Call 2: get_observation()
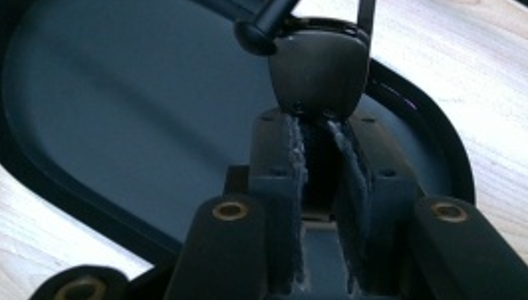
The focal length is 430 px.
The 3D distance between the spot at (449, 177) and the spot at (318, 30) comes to 0.19 metres.
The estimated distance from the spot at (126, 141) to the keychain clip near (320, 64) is 0.20 metres.
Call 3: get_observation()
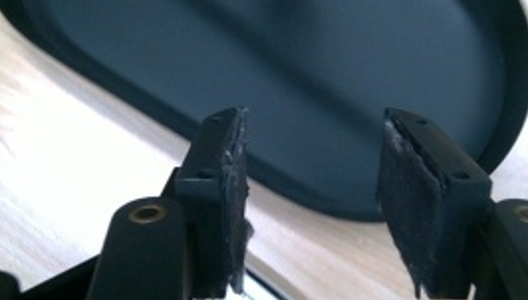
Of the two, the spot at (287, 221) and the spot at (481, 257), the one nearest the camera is the spot at (481, 257).
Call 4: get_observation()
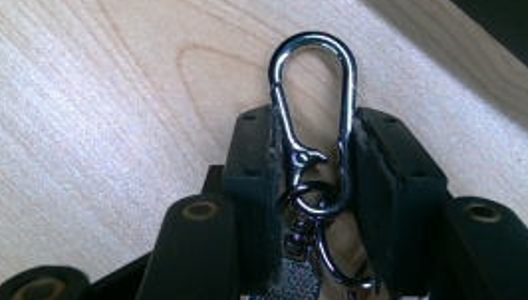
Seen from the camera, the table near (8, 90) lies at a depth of 0.11 metres.
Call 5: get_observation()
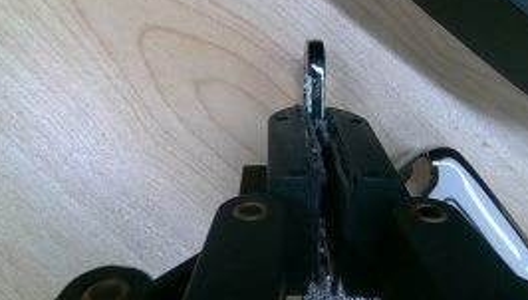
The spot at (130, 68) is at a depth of 0.12 metres.
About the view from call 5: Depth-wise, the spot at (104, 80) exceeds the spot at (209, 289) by 0.06 metres.
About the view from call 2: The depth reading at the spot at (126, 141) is 0.26 metres.
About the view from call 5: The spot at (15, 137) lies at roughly 0.12 metres from the camera.
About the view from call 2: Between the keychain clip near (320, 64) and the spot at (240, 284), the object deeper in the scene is the keychain clip near (320, 64).
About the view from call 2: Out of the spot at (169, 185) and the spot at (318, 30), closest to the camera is the spot at (318, 30).
